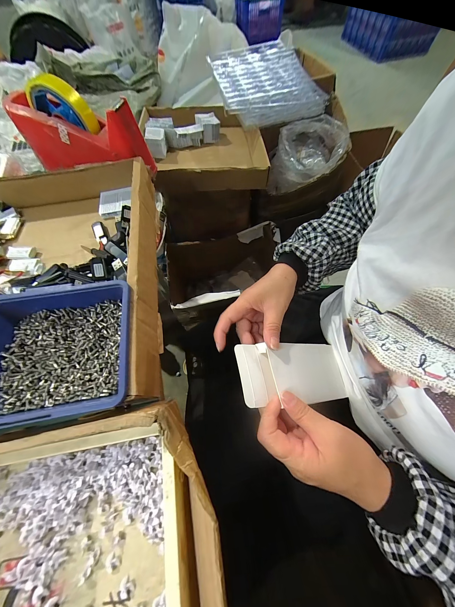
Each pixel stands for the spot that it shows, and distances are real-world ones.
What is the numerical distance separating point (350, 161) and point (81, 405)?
36.40 inches

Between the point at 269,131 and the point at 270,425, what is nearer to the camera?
the point at 270,425

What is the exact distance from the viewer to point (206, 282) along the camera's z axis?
3.359ft

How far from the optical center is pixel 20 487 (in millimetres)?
185

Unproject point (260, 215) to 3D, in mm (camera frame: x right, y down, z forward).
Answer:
(128, -341, 816)

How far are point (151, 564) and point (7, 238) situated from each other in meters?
0.435

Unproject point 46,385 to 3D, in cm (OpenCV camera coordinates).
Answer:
(-17.2, 7.7, 20.0)

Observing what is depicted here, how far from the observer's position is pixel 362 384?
10.15 inches

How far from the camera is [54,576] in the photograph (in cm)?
16.3

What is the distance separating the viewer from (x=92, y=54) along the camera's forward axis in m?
1.083

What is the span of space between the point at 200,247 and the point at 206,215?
0.118 m

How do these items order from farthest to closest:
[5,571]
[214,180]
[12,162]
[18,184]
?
1. [214,180]
2. [12,162]
3. [18,184]
4. [5,571]

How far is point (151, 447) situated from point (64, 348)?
13.7 centimetres

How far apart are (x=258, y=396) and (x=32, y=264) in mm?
346

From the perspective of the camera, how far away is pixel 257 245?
2.892ft

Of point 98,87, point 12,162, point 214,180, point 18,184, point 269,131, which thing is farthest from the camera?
point 98,87

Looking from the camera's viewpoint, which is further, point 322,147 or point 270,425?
point 322,147

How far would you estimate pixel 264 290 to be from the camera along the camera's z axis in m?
0.260

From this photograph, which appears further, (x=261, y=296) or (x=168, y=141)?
(x=168, y=141)

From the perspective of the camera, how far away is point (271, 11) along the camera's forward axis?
159.4cm

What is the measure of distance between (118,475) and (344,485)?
0.629ft

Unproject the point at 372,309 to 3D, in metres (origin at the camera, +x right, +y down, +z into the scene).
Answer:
(0.144, 0.006, 0.209)

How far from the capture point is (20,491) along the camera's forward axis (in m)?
0.184
